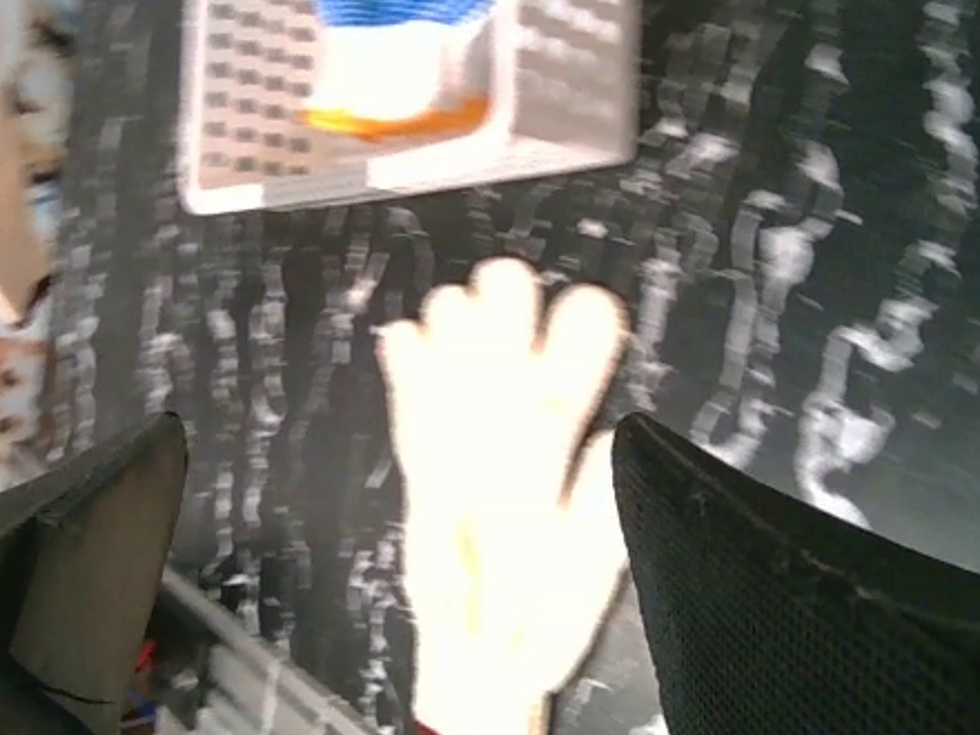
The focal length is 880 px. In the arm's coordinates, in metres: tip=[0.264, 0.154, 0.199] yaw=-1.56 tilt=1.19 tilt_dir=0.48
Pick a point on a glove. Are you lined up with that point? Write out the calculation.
Glove: pixel (513, 544)
Spot straight below the gripper: (848, 424)
Error right in the image ≈ -0.136 m
Error up in the image ≈ -0.052 m
Image right, in the arm's axes = (cos(yaw), sin(yaw)) = (cos(-1.56), sin(-1.56)) = (0.011, -1.000)
Image up, in the arm's axes = (-sin(yaw), cos(yaw)) = (1.000, 0.011)
Move = error right × image right + error up × image up = -0.136 × (0.011, -1.000) + (-0.052) × (1.000, 0.011) = (-0.053, 0.135) m
Target = tip + move = (0.264, 0.154) + (-0.053, 0.135) = (0.211, 0.289) m
Length of the move = √((-0.053)² + 0.135²) = 0.145 m
Lined up (within 0.02 m)? 0.145 ≥ 0.02, so no
